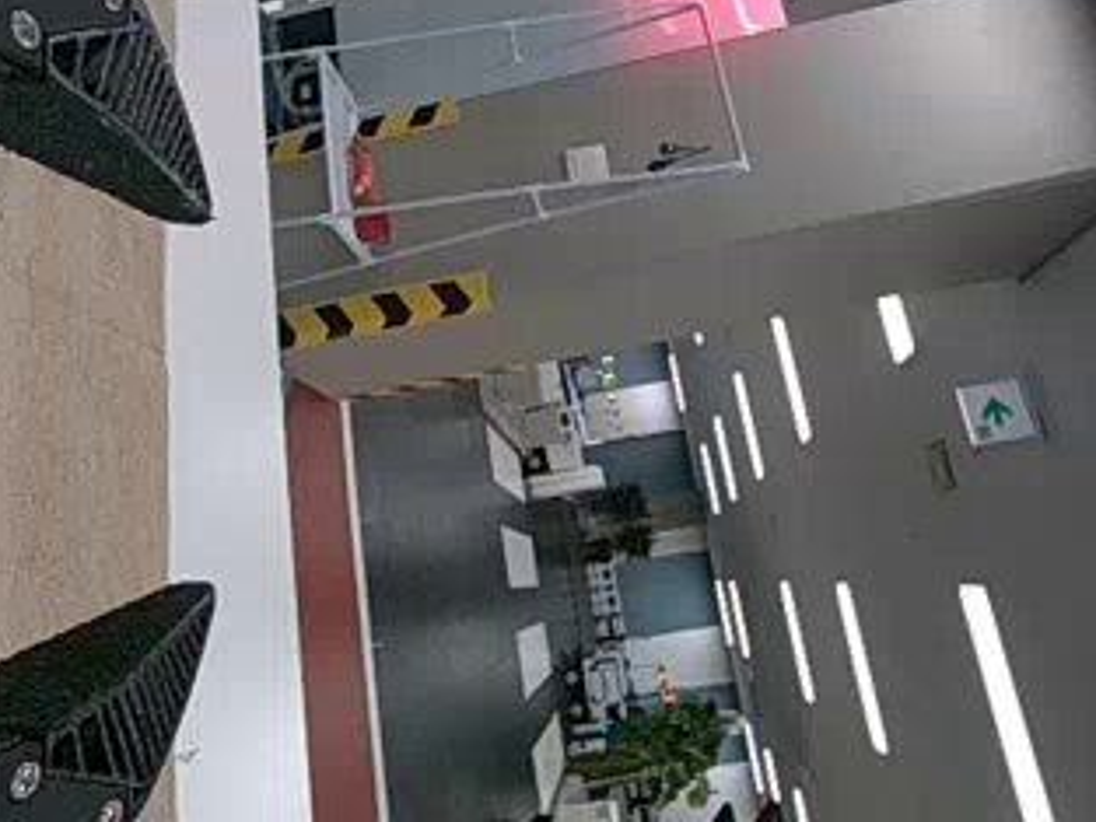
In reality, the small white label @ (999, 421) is 23.0 centimetres wide.
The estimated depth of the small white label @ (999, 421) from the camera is 282.6 centimetres.
